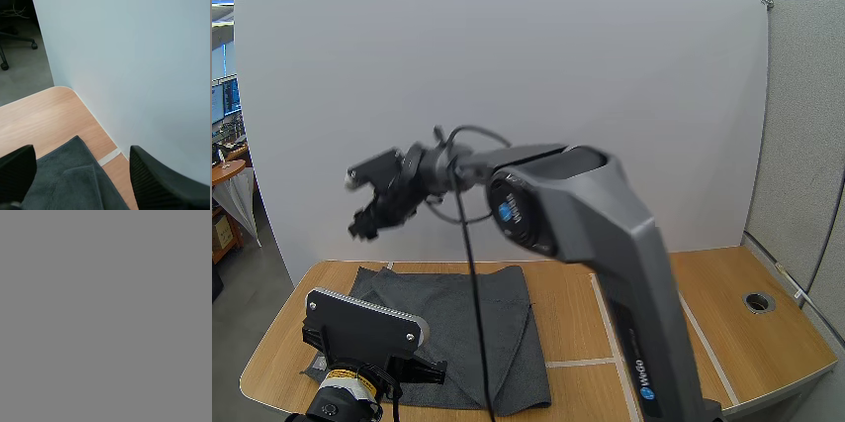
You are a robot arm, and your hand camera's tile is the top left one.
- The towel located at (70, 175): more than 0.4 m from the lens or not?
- no
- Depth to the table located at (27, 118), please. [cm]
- 34.1 cm
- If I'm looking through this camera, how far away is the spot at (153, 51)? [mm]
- 146 mm
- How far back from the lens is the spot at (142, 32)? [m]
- 0.147 m
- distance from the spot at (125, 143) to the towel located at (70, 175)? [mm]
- 104 mm
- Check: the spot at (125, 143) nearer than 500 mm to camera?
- yes
